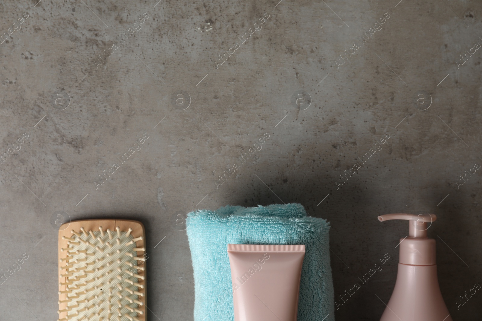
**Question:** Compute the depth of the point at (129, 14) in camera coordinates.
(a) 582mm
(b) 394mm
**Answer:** b

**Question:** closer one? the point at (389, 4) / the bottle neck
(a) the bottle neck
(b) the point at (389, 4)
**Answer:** a

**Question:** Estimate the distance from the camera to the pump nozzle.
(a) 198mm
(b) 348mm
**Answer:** b

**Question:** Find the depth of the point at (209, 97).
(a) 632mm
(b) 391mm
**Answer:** b

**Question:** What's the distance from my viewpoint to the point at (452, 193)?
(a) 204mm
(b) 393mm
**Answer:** b

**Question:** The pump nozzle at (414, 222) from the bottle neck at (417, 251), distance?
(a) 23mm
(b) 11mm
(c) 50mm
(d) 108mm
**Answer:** a

